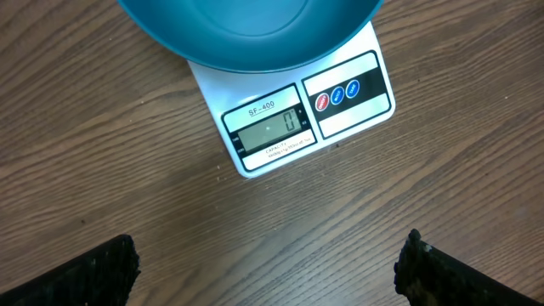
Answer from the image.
Q1. For the TCP to reach the red button at (321, 101), what translation is needed in the TCP frame? Give it in centimeters. Just the number. Positive means right and down and forward.
A1. +4.2, -0.9, +16.0

Q2. What side-to-side motion aligns the claw with the grey display at (280, 126)? Give it in centimeters. Just the number. Use signs: + is right.
A2. +0.7

Q3. depth of the grey display at (280, 126)
Give it in centimeters. Just the number.
A3. 23.5

